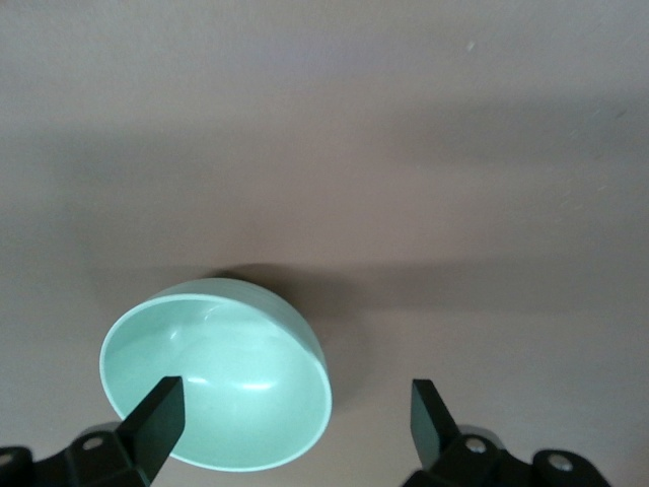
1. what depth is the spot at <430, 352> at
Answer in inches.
~10.6 inches
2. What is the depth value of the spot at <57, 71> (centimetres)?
~20.8 centimetres
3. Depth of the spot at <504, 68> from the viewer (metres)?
~0.190 metres
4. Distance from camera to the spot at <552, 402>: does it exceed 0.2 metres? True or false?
true
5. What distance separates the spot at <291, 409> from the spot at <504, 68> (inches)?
~9.3 inches
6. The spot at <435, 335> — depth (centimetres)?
~26.2 centimetres
